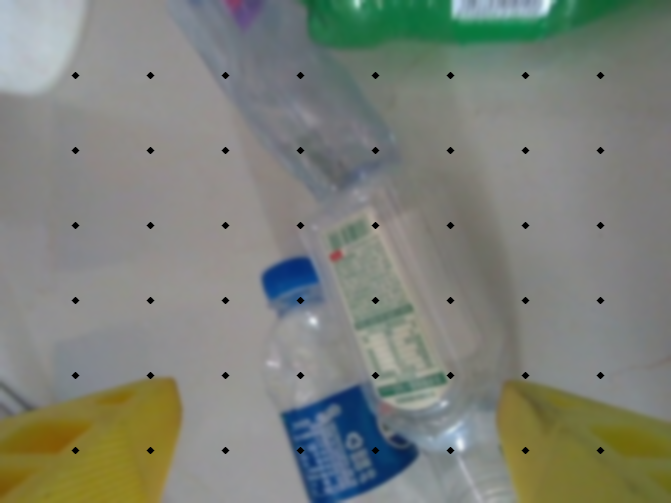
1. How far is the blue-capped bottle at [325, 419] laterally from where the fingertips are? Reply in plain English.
The lateral offset of the blue-capped bottle at [325, 419] from the gripper fingertips is 0.2 in to the left.
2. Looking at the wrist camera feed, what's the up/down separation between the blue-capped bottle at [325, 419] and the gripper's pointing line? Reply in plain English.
From the hand camera's perspective, the blue-capped bottle at [325, 419] is offset from the gripper centerline by 3.0 in down.
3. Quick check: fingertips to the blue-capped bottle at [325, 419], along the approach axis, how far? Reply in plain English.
Ignoring sideways offset, the blue-capped bottle at [325, 419] is ahead of the fingertips along the gripper's axis by 2.3 in.
